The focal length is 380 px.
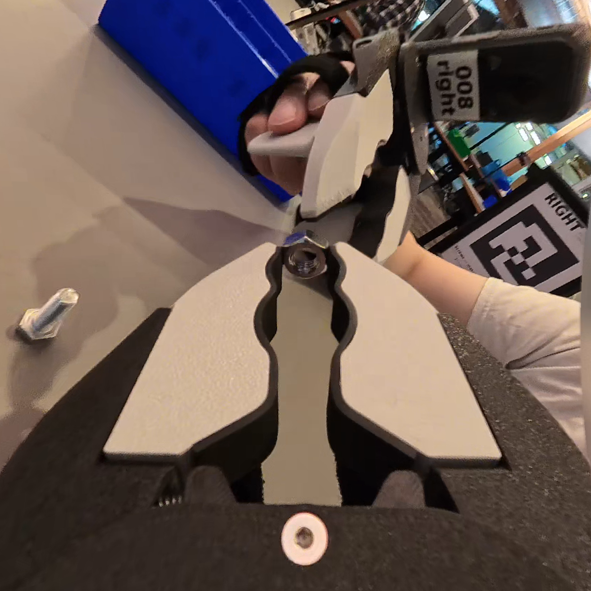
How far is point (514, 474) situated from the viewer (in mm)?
62

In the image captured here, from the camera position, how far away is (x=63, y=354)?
0.209 metres

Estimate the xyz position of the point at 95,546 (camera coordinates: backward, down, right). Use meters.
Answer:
(-0.051, 0.031, -0.025)

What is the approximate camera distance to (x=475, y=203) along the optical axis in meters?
3.330

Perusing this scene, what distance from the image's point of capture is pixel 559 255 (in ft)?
2.398

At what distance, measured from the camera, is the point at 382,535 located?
0.170 ft

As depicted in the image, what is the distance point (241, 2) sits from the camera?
491mm

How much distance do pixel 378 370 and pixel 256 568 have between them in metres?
0.042

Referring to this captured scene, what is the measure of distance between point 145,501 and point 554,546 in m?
0.058

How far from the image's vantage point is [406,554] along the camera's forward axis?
0.050 meters

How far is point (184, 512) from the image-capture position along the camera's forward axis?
0.054 meters

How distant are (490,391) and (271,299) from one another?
0.054 metres

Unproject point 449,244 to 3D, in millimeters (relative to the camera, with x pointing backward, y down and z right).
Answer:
(-889, -128, 371)

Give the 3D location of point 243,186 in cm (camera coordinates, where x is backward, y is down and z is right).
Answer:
(-43.1, -12.8, -5.7)

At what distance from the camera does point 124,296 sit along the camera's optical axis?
9.91 inches

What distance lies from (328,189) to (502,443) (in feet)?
0.322
